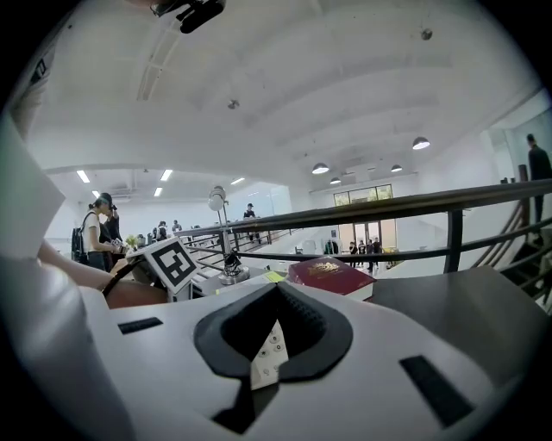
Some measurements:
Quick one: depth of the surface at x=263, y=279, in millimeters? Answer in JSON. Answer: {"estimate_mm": 496}
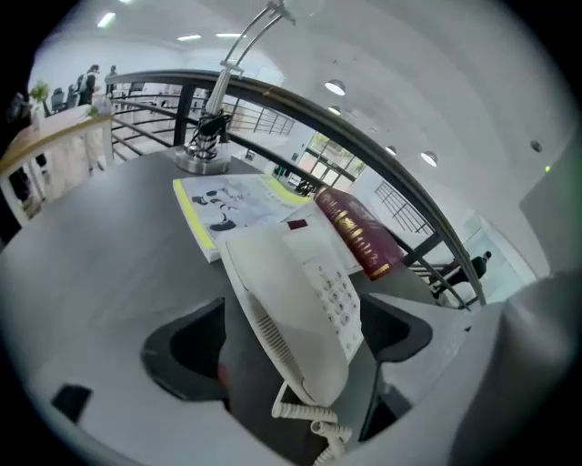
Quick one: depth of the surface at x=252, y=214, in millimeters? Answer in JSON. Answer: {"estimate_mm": 226}
